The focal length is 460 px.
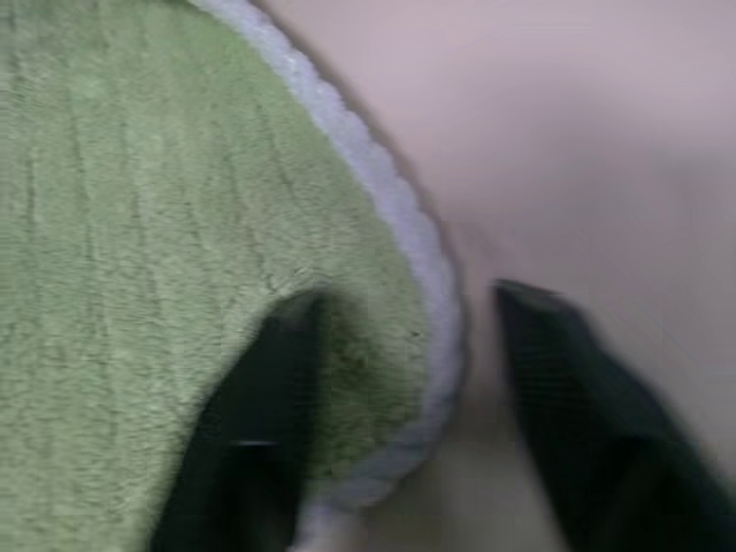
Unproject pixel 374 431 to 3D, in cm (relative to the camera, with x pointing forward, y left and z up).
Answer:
(9.0, -0.2, -3.1)

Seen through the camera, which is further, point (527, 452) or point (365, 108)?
point (365, 108)

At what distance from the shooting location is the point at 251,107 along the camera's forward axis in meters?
0.12

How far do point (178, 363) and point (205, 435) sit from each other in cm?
3.4

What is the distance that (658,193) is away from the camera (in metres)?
0.10

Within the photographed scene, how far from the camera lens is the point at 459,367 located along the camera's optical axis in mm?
92

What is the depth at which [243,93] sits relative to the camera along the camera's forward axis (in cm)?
12.2

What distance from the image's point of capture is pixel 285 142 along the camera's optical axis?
11.6 centimetres

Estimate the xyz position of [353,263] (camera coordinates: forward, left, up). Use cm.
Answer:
(10.4, 0.2, 0.3)

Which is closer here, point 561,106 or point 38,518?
point 38,518

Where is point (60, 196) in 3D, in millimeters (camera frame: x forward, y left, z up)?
(111, 74, 20)

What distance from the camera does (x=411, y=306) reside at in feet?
0.33

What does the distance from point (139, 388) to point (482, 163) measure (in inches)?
3.50

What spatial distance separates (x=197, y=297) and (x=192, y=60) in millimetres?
71

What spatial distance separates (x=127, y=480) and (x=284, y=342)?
0.140ft

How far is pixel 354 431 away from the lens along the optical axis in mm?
90

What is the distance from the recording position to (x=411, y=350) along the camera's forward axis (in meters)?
0.10

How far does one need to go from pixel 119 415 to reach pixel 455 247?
77 millimetres

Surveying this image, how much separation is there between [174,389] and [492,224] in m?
0.07

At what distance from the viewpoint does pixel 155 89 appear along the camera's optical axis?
0.12 metres

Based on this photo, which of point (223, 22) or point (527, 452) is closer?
point (527, 452)
